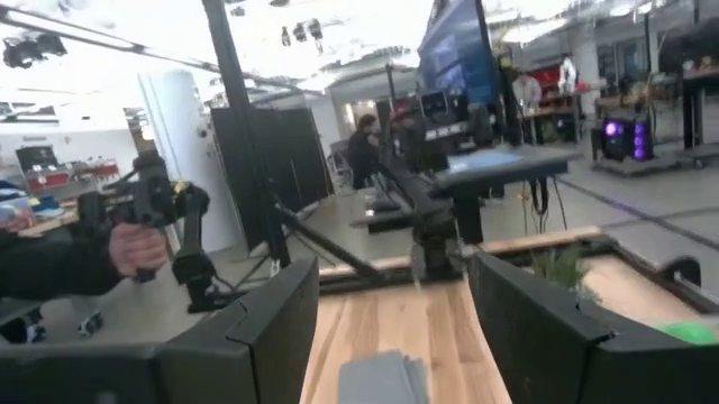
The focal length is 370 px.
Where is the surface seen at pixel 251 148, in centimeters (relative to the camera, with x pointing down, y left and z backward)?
(-12.3, 24.4, -80.9)

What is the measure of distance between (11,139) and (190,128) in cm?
201.3

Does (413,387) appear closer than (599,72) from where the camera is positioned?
Yes

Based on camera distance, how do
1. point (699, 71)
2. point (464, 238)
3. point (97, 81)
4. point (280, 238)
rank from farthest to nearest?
1. point (97, 81)
2. point (699, 71)
3. point (464, 238)
4. point (280, 238)

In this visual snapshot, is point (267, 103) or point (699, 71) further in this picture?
point (267, 103)

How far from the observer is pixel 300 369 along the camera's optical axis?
3.34 inches

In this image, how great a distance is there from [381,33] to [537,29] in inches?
81.42

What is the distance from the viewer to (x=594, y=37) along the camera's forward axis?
185.70 inches

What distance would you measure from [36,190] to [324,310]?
4903 mm

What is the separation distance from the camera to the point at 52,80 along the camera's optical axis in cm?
420.6

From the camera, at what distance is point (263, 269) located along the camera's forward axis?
11.978ft

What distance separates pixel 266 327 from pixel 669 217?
3.75m

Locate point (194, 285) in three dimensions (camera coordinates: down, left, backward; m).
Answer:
(0.208, 0.422, -0.923)

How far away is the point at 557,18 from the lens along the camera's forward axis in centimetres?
471.6

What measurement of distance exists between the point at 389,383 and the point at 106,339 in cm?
333.0

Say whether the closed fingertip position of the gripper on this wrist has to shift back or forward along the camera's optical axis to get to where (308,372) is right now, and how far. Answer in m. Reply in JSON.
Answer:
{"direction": "forward", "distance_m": 0.494}

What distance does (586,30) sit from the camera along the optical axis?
4.71 meters

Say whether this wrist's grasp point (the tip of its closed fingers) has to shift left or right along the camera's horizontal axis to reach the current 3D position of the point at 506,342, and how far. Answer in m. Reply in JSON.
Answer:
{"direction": "right", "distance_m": 0.023}

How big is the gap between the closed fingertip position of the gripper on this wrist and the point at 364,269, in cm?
75.2

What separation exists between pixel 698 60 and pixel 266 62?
4928mm

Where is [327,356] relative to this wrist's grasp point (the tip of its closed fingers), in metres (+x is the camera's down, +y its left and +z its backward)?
(0.249, 0.069, -0.528)

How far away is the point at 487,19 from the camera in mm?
970

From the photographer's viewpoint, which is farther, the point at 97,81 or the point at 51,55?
the point at 97,81

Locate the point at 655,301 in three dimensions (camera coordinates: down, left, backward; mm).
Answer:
(159, -481, -589)

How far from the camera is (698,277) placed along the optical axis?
62.0 cm

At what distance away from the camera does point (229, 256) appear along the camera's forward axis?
426.3cm

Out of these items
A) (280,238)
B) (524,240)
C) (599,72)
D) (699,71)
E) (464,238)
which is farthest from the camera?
(599,72)
